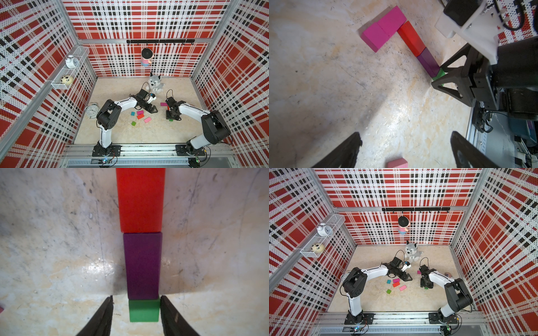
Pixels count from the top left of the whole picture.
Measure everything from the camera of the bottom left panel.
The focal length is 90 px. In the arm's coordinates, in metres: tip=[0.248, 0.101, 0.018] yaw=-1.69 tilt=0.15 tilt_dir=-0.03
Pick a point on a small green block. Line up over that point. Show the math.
Small green block: pixel (143, 310)
Going straight down, the gripper lands at: (135, 304)
Gap right in the image ≈ 0.009 m
Gap up in the image ≈ -0.005 m
Image right, in the arm's axes = (cos(yaw), sin(yaw)) = (cos(-1.69), sin(-1.69)) = (-0.119, -0.993)
Image up, in the arm's axes = (-sin(yaw), cos(yaw)) = (0.993, -0.119)
Move = gap right × image right + gap up × image up = 0.009 × (-0.119, -0.993) + (-0.005) × (0.993, -0.119) = (-0.006, -0.008) m
Target = tip + move = (0.248, 0.101) + (-0.006, -0.008) = (0.242, 0.093) m
Length of the move = √((-0.006)² + (-0.008)²) = 0.010 m
Lined up to begin with (within 0.02 m)? 0.010 < 0.02, so yes
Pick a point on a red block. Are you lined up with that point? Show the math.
Red block: pixel (140, 200)
Going straight down, the gripper lands at: (135, 304)
Gap right in the image ≈ 0.003 m
Gap up in the image ≈ 0.088 m
Image right, in the arm's axes = (cos(yaw), sin(yaw)) = (cos(-1.69), sin(-1.69)) = (-0.119, -0.993)
Image up, in the arm's axes = (-sin(yaw), cos(yaw)) = (0.993, -0.119)
Move = gap right × image right + gap up × image up = 0.003 × (-0.119, -0.993) + 0.088 × (0.993, -0.119) = (0.087, -0.013) m
Target = tip + move = (0.248, 0.101) + (0.087, -0.013) = (0.335, 0.088) m
Length of the move = √(0.087² + (-0.013)²) = 0.088 m
Lined up (within 0.02 m)? 0.088 ≥ 0.02, so no
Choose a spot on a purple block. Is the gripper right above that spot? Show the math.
Purple block: pixel (142, 265)
Going straight down, the gripper lands at: (135, 304)
Gap right in the image ≈ 0.006 m
Gap up in the image ≈ 0.043 m
Image right, in the arm's axes = (cos(yaw), sin(yaw)) = (cos(-1.69), sin(-1.69)) = (-0.119, -0.993)
Image up, in the arm's axes = (-sin(yaw), cos(yaw)) = (0.993, -0.119)
Move = gap right × image right + gap up × image up = 0.006 × (-0.119, -0.993) + 0.043 × (0.993, -0.119) = (0.042, -0.011) m
Target = tip + move = (0.248, 0.101) + (0.042, -0.011) = (0.290, 0.090) m
Length of the move = √(0.042² + (-0.011)²) = 0.043 m
Lined up (within 0.02 m)? 0.043 ≥ 0.02, so no
